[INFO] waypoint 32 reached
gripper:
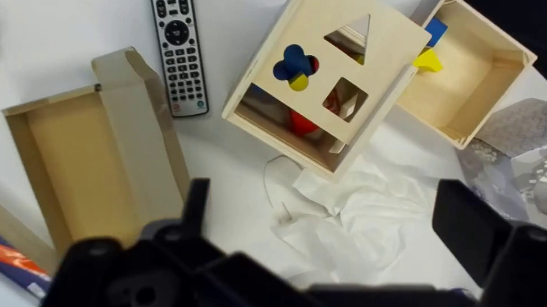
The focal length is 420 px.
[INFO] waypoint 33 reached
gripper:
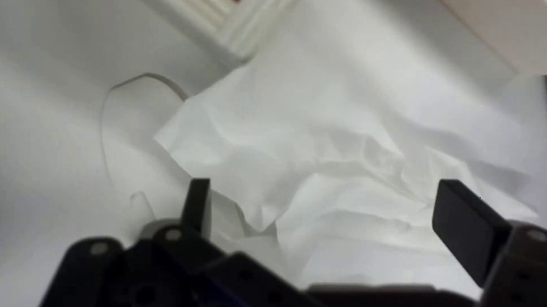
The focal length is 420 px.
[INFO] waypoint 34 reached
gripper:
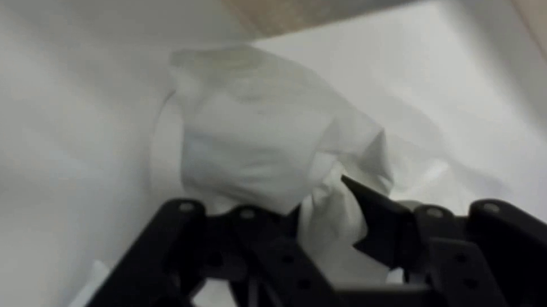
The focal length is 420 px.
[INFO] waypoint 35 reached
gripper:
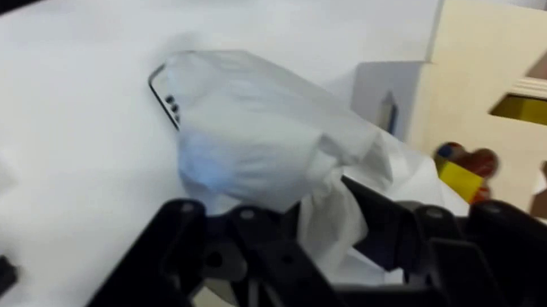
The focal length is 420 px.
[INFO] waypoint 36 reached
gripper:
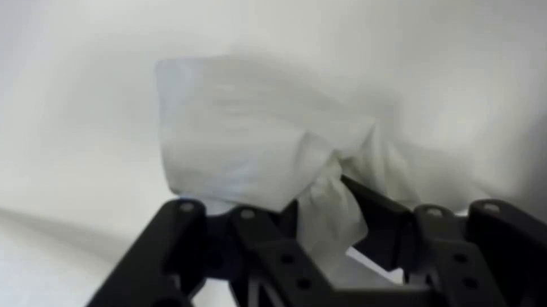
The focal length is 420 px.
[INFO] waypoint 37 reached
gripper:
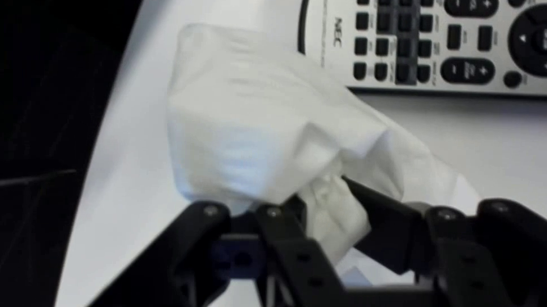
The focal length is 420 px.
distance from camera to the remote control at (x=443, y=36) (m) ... 0.189
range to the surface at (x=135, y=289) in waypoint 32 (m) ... 0.095
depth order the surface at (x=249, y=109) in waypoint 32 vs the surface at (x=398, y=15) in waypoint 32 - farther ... surface at (x=249, y=109) in waypoint 32
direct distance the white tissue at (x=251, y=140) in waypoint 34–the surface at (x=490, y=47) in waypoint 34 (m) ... 0.142
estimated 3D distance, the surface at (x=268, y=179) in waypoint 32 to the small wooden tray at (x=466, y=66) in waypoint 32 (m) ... 0.295
